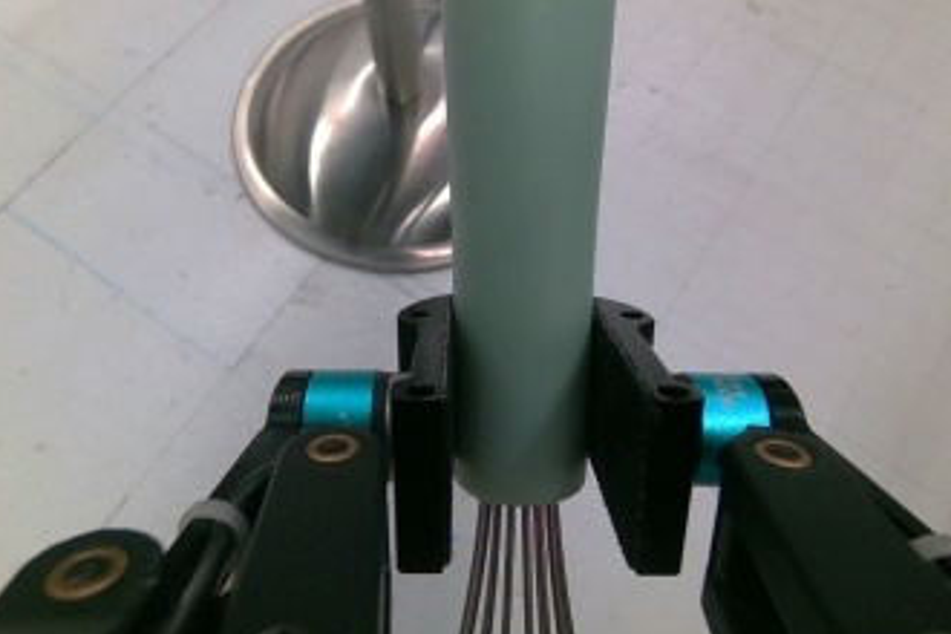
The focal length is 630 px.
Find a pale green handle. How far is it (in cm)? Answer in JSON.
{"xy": [528, 21], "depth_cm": 7.7}
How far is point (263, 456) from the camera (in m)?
0.07
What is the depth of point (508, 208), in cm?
8.5
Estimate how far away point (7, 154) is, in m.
0.27
